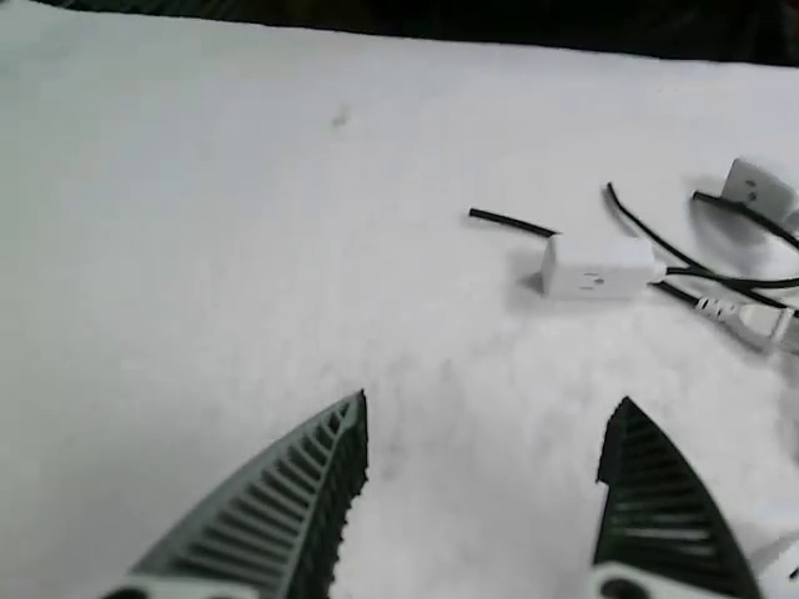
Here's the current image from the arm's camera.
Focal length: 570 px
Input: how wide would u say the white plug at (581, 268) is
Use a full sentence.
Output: The span of the white plug at (581, 268) from edge to edge is 1.0 inches.
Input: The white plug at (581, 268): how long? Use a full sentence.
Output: Along its longest axis, the white plug at (581, 268) measures 2.0 inches.
